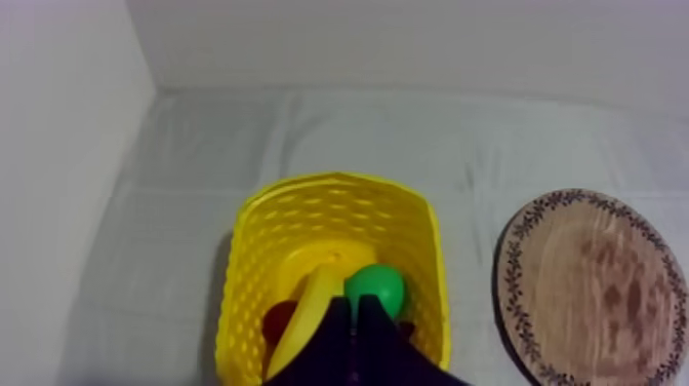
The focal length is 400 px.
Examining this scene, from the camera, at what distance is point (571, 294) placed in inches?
16.33

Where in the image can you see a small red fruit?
[274, 324]

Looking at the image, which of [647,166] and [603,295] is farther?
[647,166]

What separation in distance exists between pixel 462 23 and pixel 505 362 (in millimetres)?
465

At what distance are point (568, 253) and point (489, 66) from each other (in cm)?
32.2

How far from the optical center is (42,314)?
13.56 inches

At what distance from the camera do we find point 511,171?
53.0 centimetres

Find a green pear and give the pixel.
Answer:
(376, 288)

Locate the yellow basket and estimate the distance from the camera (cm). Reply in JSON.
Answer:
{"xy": [257, 246], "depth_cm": 39.6}

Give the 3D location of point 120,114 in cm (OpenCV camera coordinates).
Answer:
(-33.8, -12.4, 52.2)

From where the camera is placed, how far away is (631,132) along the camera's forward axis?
1.936 feet

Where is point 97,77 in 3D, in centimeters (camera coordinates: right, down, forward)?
(-33.6, -16.3, 44.8)

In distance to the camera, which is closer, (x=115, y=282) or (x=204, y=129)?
(x=115, y=282)

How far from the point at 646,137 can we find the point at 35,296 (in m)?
0.982

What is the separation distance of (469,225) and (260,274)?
0.854 feet

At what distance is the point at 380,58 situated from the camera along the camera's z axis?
589 mm

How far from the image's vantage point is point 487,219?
0.487 m

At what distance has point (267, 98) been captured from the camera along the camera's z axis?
0.614 m

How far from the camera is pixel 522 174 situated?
1.733 ft

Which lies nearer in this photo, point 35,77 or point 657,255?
point 35,77
